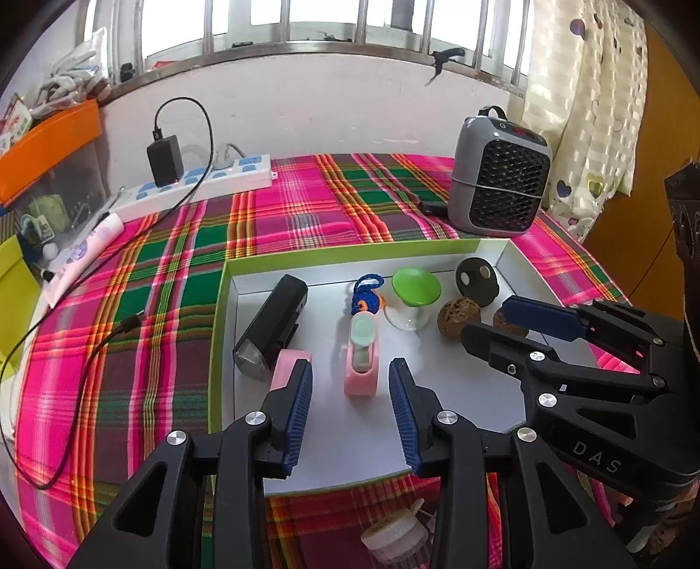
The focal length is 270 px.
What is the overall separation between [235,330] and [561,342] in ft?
0.796

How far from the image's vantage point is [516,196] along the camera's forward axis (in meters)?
0.226

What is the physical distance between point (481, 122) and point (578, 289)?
212 millimetres

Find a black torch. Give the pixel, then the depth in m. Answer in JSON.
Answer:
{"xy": [271, 328], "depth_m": 0.145}

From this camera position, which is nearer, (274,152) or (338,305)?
(338,305)

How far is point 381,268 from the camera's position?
0.203m

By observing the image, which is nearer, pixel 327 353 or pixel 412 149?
pixel 327 353

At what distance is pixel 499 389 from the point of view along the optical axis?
15.2 centimetres

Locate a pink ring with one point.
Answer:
(289, 363)

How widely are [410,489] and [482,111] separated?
34.1 centimetres

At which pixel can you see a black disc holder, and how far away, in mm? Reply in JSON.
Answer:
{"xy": [477, 280], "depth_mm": 194}

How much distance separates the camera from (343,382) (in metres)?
0.139

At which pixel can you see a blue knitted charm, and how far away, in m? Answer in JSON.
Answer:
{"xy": [365, 293], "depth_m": 0.176}

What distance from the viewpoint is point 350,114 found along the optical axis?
0.424 metres

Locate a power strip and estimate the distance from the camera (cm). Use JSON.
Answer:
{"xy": [197, 188], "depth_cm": 28.8}

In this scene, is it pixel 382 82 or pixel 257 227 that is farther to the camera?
pixel 382 82

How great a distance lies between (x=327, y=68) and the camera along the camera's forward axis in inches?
13.66

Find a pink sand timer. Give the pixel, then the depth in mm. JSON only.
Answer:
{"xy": [361, 355], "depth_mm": 145}

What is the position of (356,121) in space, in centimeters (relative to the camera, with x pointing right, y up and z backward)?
(1.3, 33.6, -43.8)

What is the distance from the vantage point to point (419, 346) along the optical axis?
0.566 ft

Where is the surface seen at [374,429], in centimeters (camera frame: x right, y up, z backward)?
(1.3, -7.2, -13.5)

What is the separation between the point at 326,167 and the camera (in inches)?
14.78

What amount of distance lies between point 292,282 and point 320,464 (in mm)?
108
